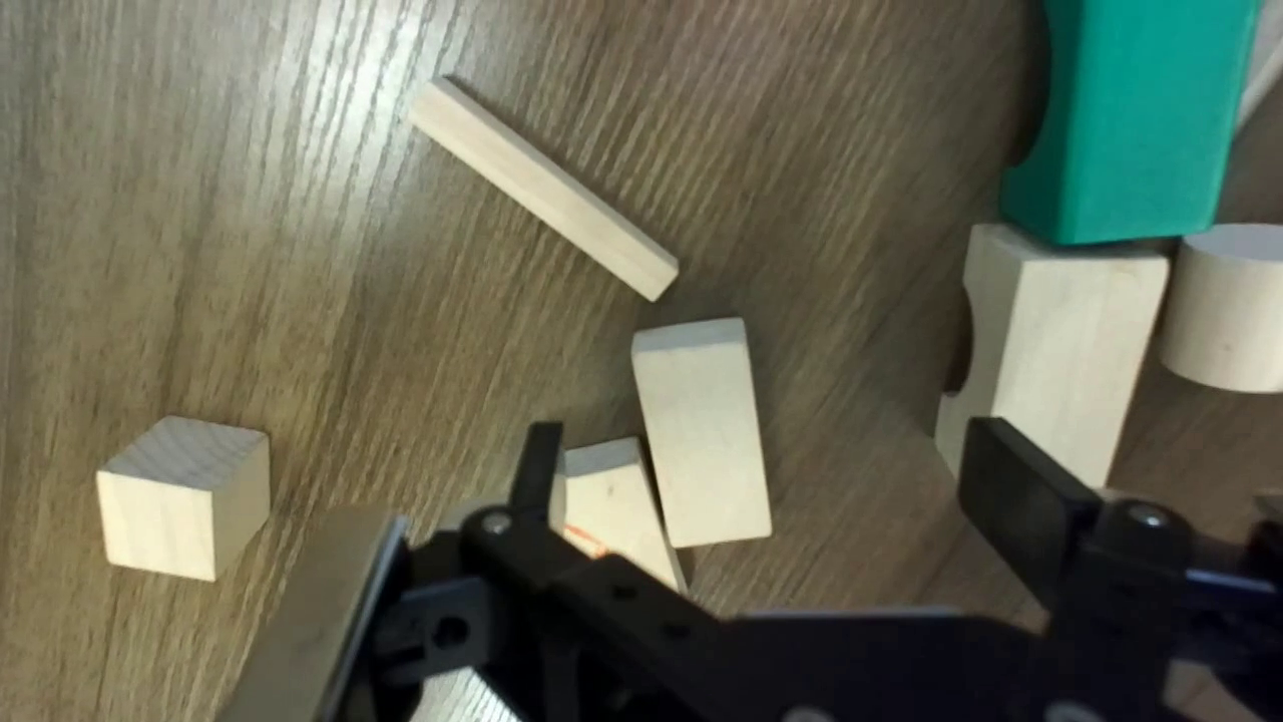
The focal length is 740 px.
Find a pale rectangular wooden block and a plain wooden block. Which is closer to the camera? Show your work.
Pale rectangular wooden block: at (447, 113), depth ~ 15.8 cm
Plain wooden block: at (184, 494), depth ~ 18.2 cm
Compare the depths: 15.8 < 18.2
Closer: pale rectangular wooden block
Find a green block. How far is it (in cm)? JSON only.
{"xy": [1120, 173], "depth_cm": 14.1}
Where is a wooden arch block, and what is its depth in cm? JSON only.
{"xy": [1062, 299], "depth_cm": 15.1}
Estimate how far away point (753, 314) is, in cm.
18.6
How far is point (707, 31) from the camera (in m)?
0.159
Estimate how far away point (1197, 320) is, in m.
0.162
